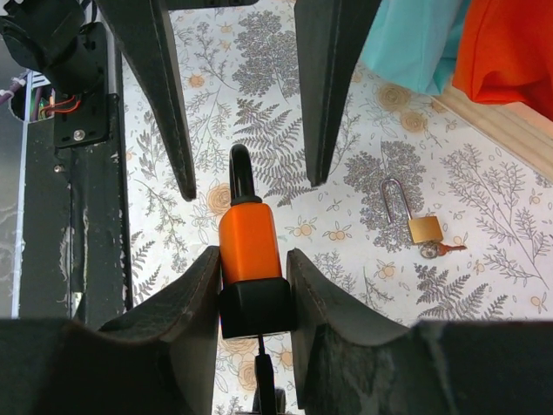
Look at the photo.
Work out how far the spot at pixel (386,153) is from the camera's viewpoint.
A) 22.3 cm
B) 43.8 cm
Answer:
B
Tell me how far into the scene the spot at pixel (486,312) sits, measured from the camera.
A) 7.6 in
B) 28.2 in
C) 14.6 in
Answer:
C
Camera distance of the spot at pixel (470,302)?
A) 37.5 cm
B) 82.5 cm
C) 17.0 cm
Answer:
A
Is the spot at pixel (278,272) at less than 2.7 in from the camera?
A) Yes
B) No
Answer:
B
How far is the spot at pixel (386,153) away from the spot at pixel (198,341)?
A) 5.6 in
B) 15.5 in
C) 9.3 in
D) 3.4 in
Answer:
B
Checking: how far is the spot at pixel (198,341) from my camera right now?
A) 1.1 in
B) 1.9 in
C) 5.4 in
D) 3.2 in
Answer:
D
